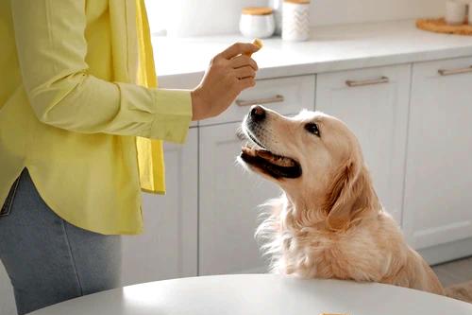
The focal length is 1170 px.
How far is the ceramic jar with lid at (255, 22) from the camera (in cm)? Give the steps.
Endpoints: (239, 22), (275, 22)
Real size ≈ 12.9 cm
Size in pixels = 275 - 239 = 36 px
Depth = focal length × real size / size in pixels = 1170 × 12.9 / 36 = 419.2 cm
